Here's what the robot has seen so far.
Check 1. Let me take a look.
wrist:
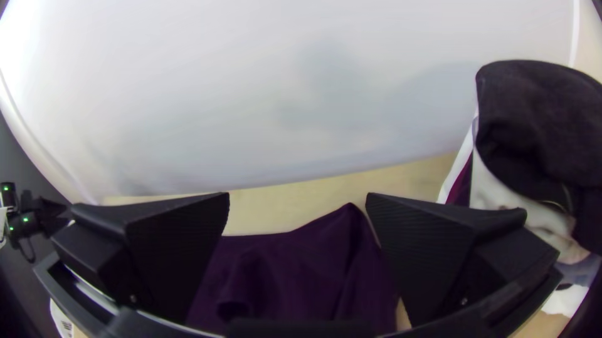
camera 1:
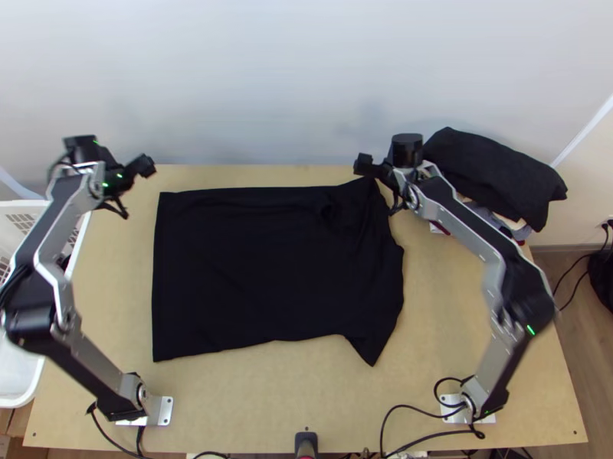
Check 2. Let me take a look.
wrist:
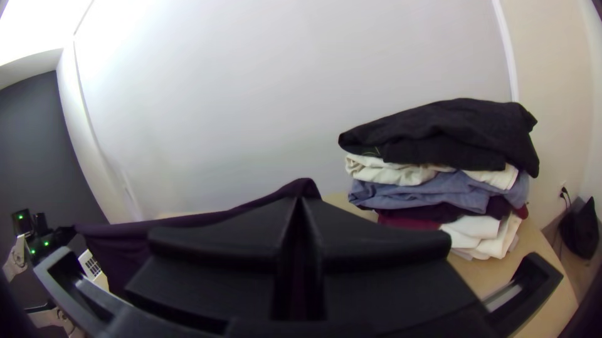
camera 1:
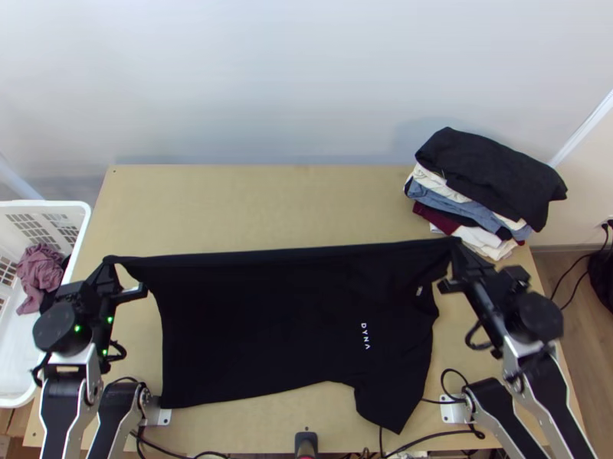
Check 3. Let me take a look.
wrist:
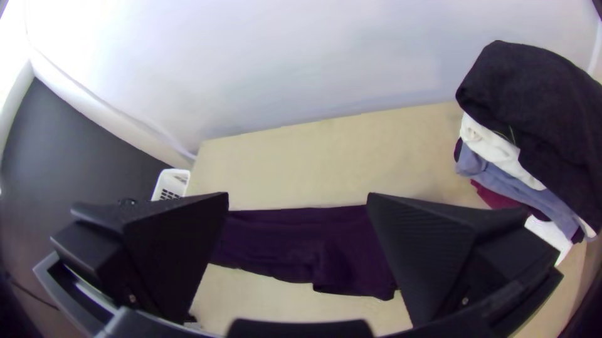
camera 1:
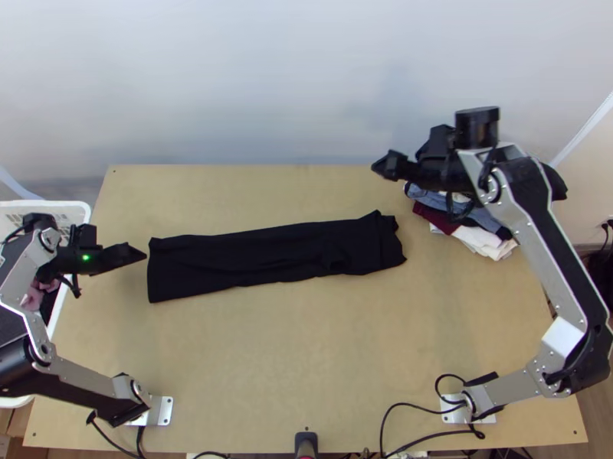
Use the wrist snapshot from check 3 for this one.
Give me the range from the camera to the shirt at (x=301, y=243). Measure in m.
I'd estimate 0.378 m.
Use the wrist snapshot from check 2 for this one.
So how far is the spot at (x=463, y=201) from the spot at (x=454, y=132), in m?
About 0.092 m apart.
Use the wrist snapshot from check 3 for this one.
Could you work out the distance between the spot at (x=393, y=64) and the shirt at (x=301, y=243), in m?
Close to 0.421 m.
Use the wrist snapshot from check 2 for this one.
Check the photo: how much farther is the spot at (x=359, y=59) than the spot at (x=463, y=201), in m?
Looks like 0.306 m.
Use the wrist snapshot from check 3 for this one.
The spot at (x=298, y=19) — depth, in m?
Depth: 0.375 m.
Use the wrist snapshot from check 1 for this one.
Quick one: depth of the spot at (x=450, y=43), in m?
Approximately 0.241 m.
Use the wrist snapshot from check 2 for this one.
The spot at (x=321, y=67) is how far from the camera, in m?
Close to 0.549 m.
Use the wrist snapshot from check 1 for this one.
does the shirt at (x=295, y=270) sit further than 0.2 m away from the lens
Yes
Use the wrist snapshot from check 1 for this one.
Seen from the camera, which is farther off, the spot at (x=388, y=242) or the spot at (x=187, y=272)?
It's the spot at (x=388, y=242).
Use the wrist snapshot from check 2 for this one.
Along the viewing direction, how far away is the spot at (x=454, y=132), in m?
Roughly 0.220 m from the viewpoint.
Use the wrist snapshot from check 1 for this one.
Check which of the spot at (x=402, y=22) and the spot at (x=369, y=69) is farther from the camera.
The farther one is the spot at (x=369, y=69).
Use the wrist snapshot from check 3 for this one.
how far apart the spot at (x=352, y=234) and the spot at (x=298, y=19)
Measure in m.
Close to 0.418 m.
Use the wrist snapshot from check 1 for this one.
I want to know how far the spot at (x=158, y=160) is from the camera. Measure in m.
I'd estimate 0.438 m.
